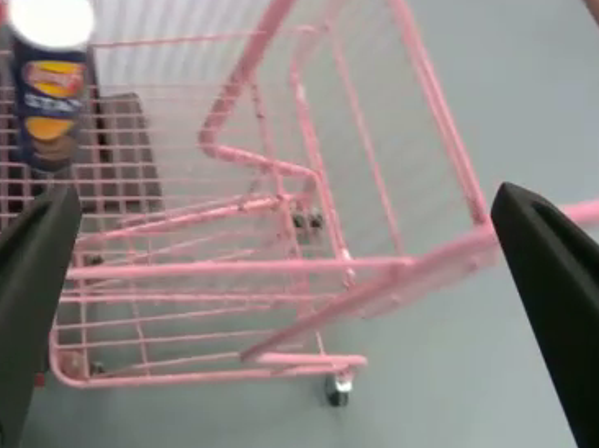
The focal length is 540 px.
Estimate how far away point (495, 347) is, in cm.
131.9
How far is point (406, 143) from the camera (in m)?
1.519
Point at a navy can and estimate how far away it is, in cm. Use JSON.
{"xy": [49, 10], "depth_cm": 44.5}
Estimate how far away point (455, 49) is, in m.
1.684
